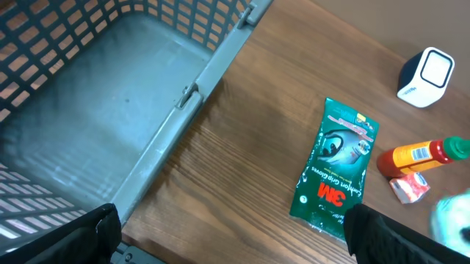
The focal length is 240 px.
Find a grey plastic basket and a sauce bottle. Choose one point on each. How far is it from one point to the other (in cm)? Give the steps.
Grey plastic basket: pixel (114, 64), depth ≈ 45.0 cm
Sauce bottle: pixel (418, 157), depth ≈ 43.3 cm
Difference across the image ≈ 59.2 cm
Depth difference = 45.0 - 43.3 = 1.7 cm
Straight-line distance = √(difference across the image² + depth difference²) = √(59.2² + 1.7²) = 59.2 cm
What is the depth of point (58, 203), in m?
0.322
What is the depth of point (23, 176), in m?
0.348
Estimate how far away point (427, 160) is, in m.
0.422
